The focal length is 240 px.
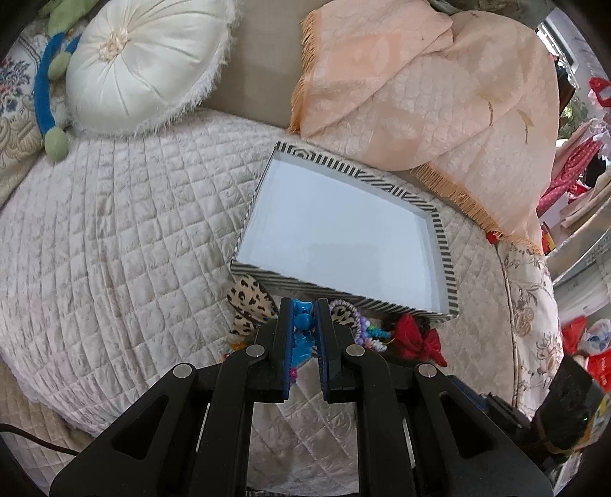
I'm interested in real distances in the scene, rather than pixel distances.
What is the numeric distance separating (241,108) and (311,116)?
0.168 m

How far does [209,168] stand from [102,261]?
211 mm

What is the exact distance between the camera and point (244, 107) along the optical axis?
44.6 cm

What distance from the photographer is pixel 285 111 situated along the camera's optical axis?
440 mm

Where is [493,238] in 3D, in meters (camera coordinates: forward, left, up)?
(0.551, -0.590, 0.038)

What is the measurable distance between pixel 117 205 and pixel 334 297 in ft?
1.032

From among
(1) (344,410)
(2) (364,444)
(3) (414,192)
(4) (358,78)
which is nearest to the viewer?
(2) (364,444)

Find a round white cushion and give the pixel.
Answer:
(141, 65)

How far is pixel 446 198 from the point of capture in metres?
0.499

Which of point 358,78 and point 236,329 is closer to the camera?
point 236,329

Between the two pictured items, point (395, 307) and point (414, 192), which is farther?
point (414, 192)

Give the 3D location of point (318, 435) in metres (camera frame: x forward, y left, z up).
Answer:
(0.193, -0.017, -0.194)

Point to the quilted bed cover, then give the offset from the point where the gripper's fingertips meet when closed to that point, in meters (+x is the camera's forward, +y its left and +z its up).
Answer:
(115, 237), offset (0.096, 0.234, 0.051)

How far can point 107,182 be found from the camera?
255mm

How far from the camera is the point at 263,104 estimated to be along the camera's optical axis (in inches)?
17.19

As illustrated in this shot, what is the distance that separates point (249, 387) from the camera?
0.210 feet

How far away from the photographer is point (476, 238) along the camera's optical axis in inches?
19.50

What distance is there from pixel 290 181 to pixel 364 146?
192 mm

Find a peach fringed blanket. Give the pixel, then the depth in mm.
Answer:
(439,96), 333 mm

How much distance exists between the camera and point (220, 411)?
0.050 meters
